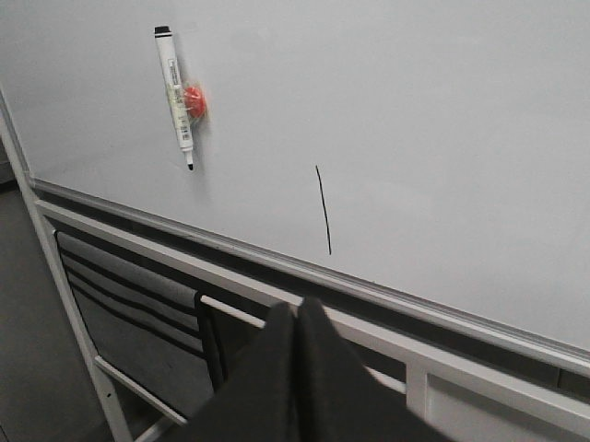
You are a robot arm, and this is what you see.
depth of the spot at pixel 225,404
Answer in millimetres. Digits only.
70
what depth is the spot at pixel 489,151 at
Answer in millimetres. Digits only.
294
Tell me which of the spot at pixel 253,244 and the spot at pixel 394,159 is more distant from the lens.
spot at pixel 253,244
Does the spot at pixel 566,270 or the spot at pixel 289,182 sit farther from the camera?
spot at pixel 289,182
